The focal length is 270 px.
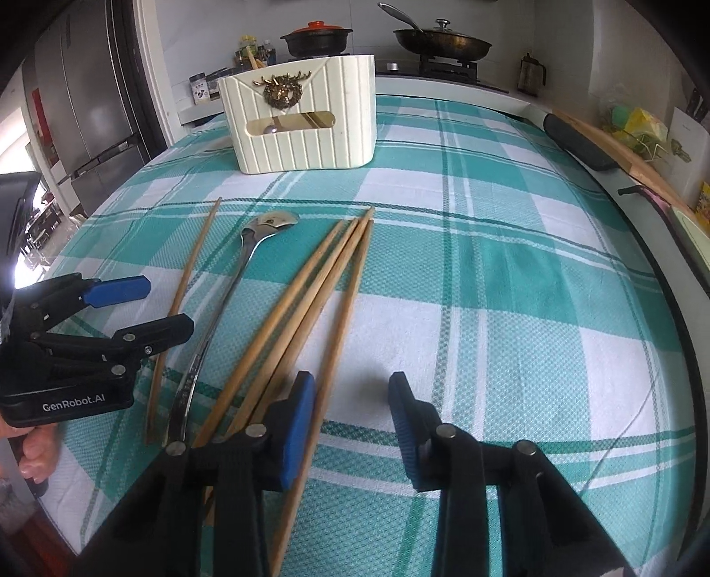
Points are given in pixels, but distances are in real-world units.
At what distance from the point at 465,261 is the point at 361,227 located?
0.077 m

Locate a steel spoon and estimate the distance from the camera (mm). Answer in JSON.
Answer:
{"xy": [231, 289], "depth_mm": 168}

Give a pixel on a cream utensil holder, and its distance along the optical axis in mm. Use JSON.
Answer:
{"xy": [306, 129], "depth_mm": 232}

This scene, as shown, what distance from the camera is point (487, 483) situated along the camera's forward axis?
0.061m

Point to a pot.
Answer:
[317,37]

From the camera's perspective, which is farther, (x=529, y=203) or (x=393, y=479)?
(x=529, y=203)

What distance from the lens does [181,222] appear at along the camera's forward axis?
234mm

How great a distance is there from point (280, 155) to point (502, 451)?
0.307 meters

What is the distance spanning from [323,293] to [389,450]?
3.66 inches

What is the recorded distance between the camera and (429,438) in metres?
0.074

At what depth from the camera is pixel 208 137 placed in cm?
44.7

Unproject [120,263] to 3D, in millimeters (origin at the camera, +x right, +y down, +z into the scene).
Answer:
(-240, -45, 208)

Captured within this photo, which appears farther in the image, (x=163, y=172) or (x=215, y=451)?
(x=163, y=172)

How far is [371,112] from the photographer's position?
0.753 feet

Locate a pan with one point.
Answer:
[443, 42]

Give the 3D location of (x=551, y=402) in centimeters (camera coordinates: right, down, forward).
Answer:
(10.8, 5.1, 11.0)

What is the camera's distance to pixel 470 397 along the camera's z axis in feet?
0.390

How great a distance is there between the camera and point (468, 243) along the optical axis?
184 millimetres

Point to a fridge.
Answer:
[80,97]

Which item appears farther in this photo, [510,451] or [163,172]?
[163,172]

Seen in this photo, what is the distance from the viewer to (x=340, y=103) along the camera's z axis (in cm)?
20.2

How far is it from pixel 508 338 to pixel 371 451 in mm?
96

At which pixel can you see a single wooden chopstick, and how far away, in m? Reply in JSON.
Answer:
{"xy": [183, 282], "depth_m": 0.177}
